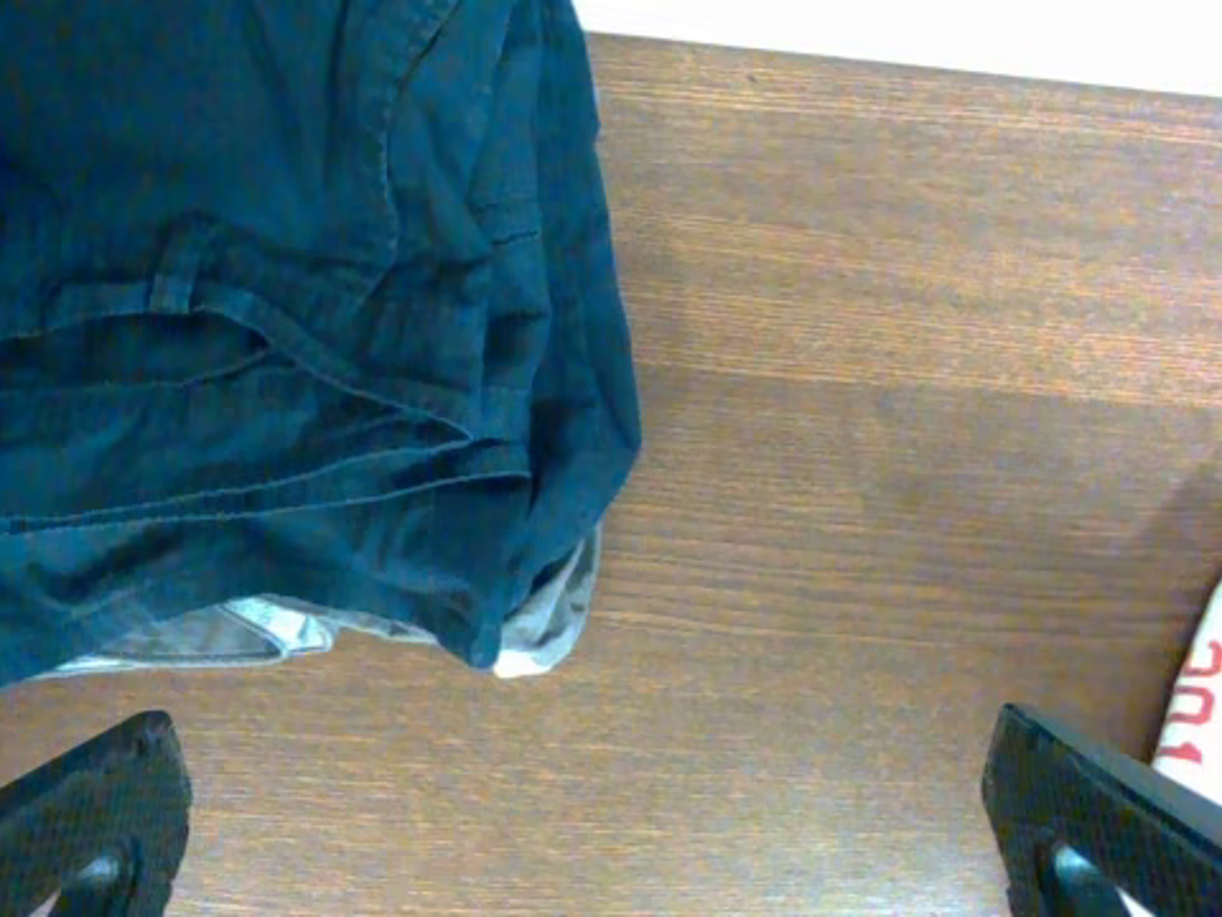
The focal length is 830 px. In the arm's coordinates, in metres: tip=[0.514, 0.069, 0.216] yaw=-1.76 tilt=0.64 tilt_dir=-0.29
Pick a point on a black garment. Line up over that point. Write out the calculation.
Black garment: pixel (202, 340)
Spot straight below the gripper: (550, 661)
Gap right in the picture ~ -0.111 m
Gap up in the picture ~ 0.100 m
Picture right, in the arm's axes = (cos(yaw), sin(yaw)) = (cos(-1.76), sin(-1.76)) = (-0.188, -0.982)
Picture up, in the arm's axes = (-sin(yaw), cos(yaw)) = (0.982, -0.188)
Move = gap right * picture right + gap up * picture up = -0.111 * (-0.188, -0.982) + 0.100 * (0.982, -0.188) = (0.119, 0.090) m
New position = tip + move = (0.514, 0.069) + (0.119, 0.090) = (0.633, 0.159) m
Distance to move = sqrt(0.119**2 + 0.090**2) = 0.149 m
Lined up before moving (within 0.02 m)? 0.149 >= 0.02, so no
